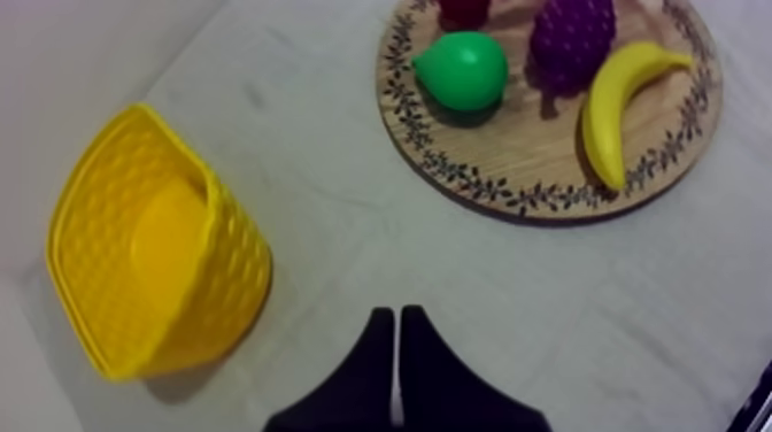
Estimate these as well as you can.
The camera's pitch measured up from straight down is 26°.
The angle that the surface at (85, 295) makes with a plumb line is 7°.
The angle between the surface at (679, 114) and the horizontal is 8°.
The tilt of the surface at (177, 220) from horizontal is 2°.
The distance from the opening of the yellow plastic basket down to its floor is 11.1 cm.
